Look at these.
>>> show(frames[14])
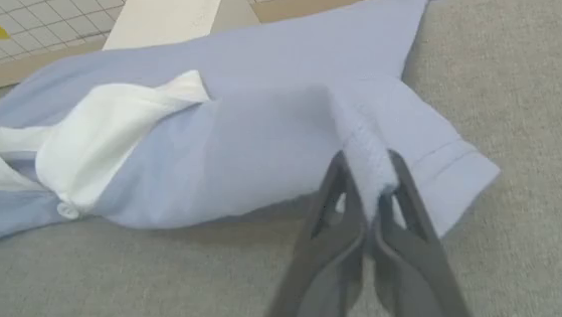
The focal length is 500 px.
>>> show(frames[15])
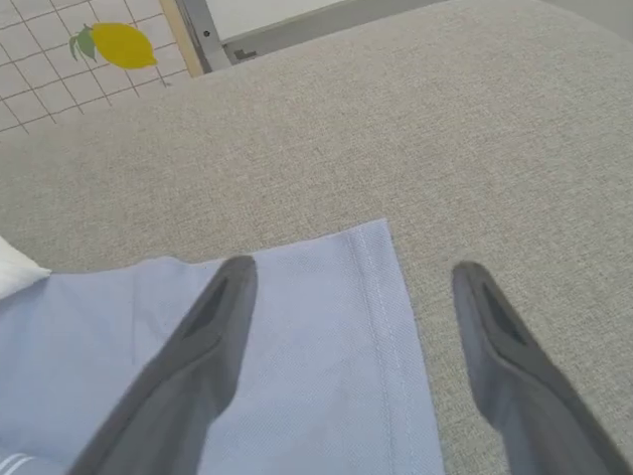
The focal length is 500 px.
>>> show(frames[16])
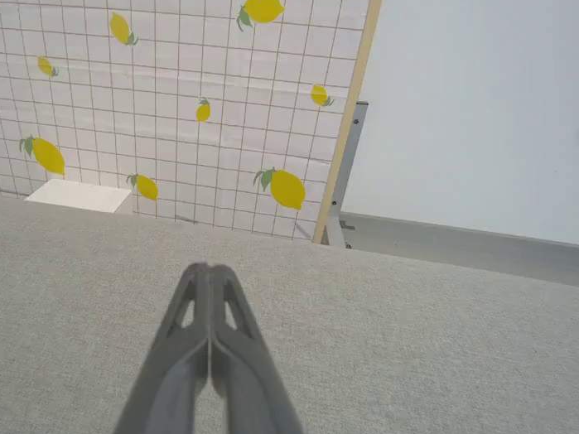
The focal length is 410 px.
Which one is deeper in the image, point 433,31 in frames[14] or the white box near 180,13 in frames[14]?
white box near 180,13 in frames[14]
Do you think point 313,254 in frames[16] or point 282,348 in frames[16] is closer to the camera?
point 282,348 in frames[16]
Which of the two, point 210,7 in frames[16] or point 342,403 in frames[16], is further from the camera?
point 210,7 in frames[16]
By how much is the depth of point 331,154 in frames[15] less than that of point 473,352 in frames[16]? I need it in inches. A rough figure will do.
3
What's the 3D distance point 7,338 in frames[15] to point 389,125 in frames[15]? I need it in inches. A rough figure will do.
9
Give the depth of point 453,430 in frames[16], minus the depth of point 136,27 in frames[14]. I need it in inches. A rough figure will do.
-21
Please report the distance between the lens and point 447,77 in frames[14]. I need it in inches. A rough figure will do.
10
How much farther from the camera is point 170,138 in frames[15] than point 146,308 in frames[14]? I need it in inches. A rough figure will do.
3
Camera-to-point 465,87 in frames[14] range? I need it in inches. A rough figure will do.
10
